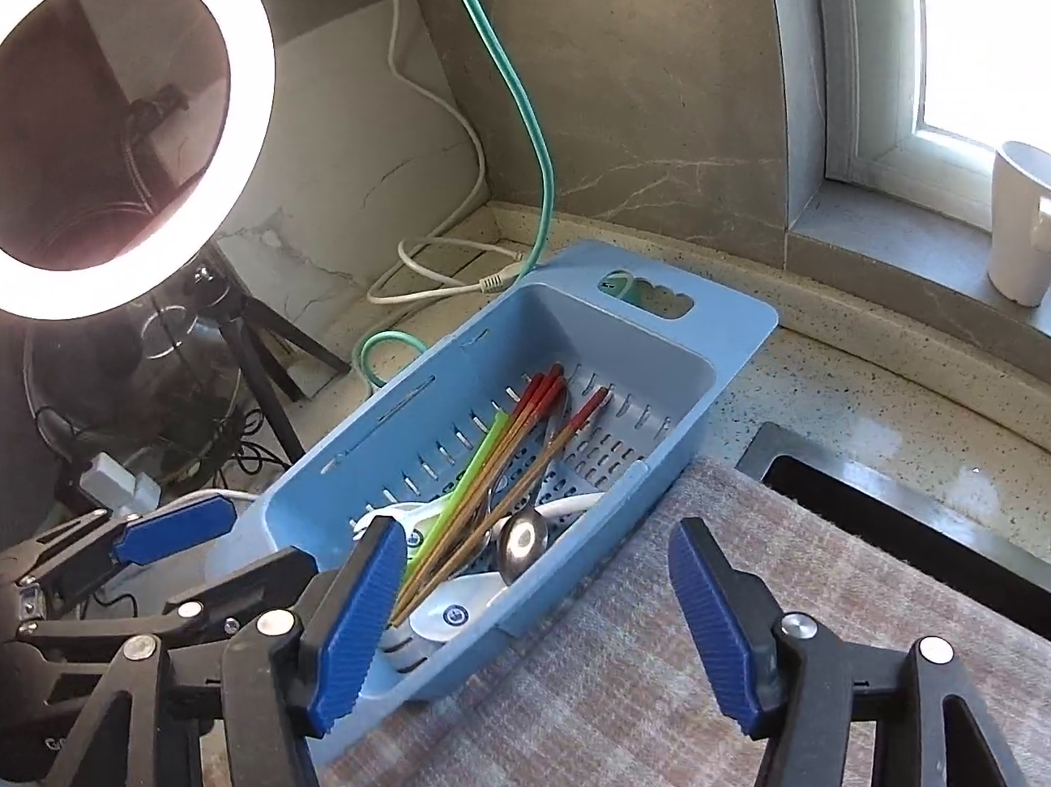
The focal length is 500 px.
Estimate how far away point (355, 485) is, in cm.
33.7
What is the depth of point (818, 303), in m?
0.338
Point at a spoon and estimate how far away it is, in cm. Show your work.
Location: (522, 542)
Edge pixels: (496, 566), (544, 519)
Apparent size = √((544 - 496)² + (566 - 519)²) = 67 px
True size ≈ 4.1 cm
Distance = focal length · true size / apparent size = 500 · 4.1 / 67 = 30.6 cm
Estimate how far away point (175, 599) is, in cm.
10.7
